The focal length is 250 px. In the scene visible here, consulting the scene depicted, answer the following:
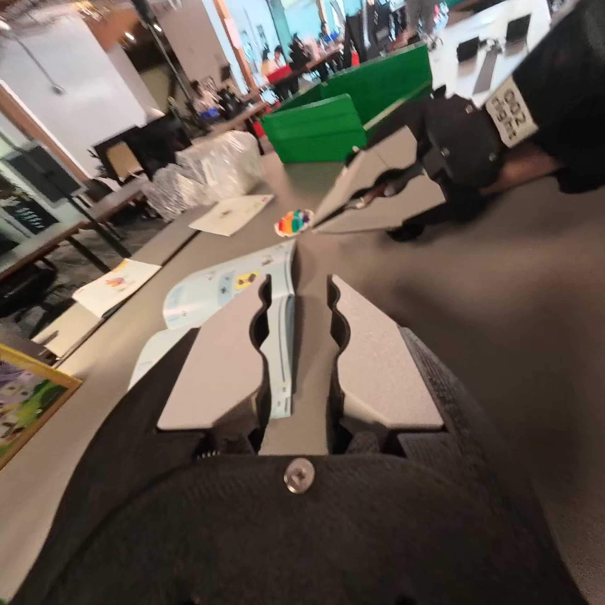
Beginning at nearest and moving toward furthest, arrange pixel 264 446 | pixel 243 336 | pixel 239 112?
pixel 243 336, pixel 264 446, pixel 239 112

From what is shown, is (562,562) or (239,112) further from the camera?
(239,112)

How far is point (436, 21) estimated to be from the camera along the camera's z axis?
3589 mm

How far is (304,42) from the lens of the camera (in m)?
3.533

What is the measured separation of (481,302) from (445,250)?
0.227ft

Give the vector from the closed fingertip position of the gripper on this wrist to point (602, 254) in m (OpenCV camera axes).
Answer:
(0.217, -0.019, 0.032)

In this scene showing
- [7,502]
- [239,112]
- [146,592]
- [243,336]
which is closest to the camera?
[146,592]

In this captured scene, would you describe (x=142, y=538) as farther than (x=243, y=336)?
No

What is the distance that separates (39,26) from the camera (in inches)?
162.36

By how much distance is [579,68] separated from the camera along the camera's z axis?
5.11 inches

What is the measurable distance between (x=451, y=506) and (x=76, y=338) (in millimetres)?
517

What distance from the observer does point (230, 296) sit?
0.970ft

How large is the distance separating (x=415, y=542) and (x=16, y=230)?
283.67 inches

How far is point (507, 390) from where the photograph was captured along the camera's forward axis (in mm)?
150

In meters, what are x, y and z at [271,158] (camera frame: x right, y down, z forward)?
(-0.086, -0.402, 0.707)

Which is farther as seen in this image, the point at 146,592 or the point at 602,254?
the point at 602,254

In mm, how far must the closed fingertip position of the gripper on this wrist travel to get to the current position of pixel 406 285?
123

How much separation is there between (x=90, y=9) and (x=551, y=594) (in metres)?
7.561

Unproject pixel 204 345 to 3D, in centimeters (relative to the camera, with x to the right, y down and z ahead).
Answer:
(-3.3, 1.5, 8.6)

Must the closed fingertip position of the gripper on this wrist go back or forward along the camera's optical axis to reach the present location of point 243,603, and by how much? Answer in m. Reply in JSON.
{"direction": "back", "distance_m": 0.116}

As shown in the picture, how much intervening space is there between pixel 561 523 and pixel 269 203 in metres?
0.508

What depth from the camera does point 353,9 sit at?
4.741 metres

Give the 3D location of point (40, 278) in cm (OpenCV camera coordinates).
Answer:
(-218.0, -19.8, 210.9)

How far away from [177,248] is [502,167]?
0.507m

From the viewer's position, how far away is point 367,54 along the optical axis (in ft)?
5.319

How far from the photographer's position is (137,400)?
6.8cm

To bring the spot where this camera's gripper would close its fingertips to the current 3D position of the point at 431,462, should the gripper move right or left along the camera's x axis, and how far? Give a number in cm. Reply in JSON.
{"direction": "right", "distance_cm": 2.8}
